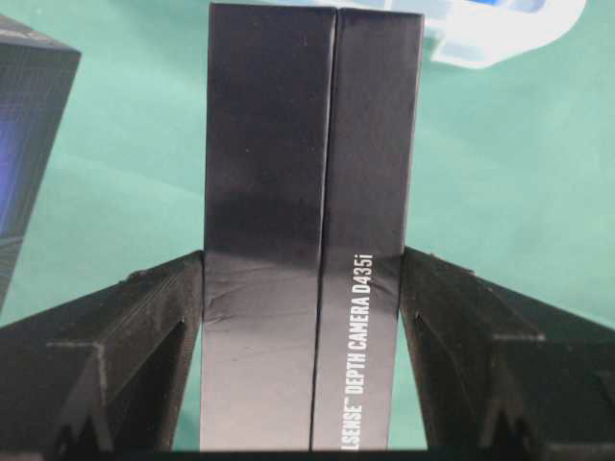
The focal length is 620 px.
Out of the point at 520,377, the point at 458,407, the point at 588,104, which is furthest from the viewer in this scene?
the point at 588,104

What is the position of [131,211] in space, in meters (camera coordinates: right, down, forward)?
(-0.131, -0.020, 0.476)

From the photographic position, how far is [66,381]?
81 mm

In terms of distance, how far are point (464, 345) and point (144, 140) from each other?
0.399 meters

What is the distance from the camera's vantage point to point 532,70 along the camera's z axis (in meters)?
0.423

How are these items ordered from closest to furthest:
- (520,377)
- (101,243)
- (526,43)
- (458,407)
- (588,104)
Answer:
(520,377), (458,407), (526,43), (588,104), (101,243)

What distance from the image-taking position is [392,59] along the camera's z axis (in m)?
0.137

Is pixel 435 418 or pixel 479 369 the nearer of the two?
pixel 479 369

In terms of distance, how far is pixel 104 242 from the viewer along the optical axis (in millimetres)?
483

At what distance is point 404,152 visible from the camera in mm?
141

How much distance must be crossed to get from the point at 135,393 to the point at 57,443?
4.4 centimetres

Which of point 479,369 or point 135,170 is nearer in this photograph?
point 479,369

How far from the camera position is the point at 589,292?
17.64 inches

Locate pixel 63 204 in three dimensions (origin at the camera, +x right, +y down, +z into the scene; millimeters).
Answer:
(-185, -27, 481)

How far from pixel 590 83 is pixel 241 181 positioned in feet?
1.177

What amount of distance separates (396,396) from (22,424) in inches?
16.80

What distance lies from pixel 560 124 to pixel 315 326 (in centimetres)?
34.4

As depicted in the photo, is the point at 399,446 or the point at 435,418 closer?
the point at 435,418

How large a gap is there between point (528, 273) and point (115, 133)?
1.047 feet

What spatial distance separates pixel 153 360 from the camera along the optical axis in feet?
0.416

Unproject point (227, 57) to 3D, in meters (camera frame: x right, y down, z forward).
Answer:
(-0.017, -0.039, 0.135)

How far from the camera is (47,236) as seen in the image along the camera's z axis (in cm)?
48.9

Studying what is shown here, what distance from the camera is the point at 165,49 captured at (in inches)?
17.62
